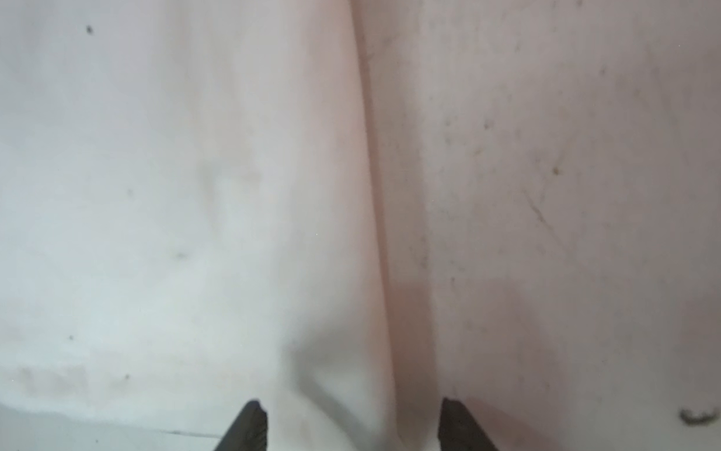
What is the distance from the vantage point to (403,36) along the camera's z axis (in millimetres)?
81

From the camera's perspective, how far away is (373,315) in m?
0.101

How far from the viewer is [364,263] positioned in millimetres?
98

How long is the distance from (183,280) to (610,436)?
11.1 cm

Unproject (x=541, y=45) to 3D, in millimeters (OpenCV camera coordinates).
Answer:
(35, -33, 75)

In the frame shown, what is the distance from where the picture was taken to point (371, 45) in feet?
0.271

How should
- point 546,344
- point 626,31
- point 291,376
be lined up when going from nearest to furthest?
point 626,31 < point 546,344 < point 291,376

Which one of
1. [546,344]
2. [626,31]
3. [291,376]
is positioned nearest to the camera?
[626,31]

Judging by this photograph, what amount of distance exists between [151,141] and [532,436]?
115 mm

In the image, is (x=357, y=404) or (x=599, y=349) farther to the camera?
(x=357, y=404)

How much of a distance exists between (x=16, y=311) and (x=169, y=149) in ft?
0.325

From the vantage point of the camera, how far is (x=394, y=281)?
0.326 feet

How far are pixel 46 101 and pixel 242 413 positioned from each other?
0.304ft

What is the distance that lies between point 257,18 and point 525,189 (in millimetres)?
66

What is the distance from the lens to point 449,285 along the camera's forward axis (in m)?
0.096

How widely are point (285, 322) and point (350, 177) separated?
0.043 m

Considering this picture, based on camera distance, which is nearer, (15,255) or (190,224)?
(190,224)

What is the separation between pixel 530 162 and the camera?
8.2cm

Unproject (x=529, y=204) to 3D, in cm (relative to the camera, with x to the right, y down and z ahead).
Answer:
(3.6, -0.5, 8.4)

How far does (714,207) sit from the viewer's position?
2.93 inches

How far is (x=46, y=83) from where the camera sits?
10.1cm

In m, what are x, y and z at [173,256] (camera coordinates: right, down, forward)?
(-0.051, 0.008, 0.105)

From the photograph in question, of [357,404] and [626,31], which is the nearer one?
[626,31]
